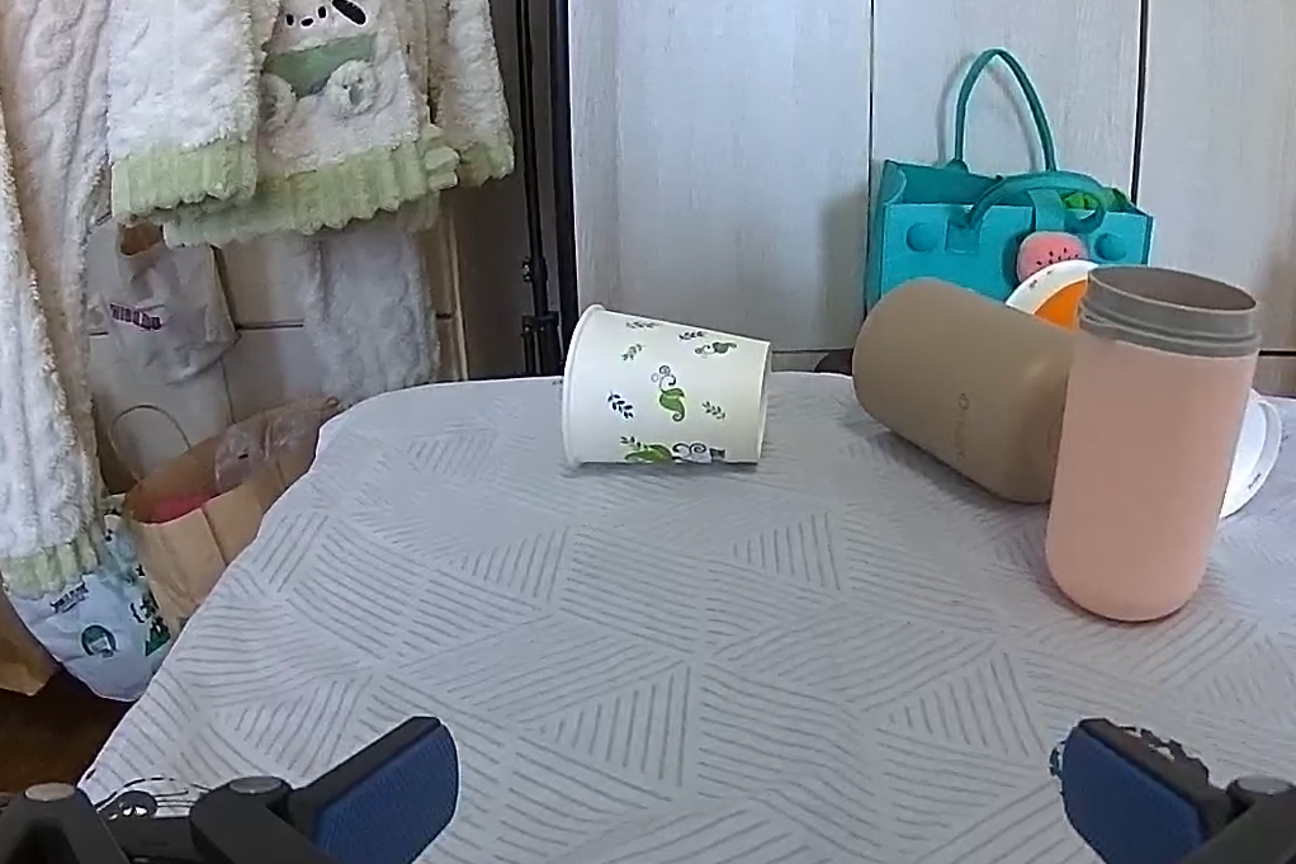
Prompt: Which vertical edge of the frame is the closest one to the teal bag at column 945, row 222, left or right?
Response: Right

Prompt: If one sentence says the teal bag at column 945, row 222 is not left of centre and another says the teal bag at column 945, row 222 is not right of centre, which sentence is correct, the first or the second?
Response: The first

